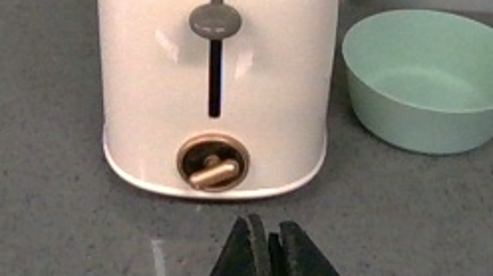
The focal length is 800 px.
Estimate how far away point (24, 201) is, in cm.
47.4
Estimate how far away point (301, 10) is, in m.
0.391
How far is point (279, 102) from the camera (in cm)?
41.7
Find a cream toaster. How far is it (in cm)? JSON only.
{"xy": [215, 0], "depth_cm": 38.0}
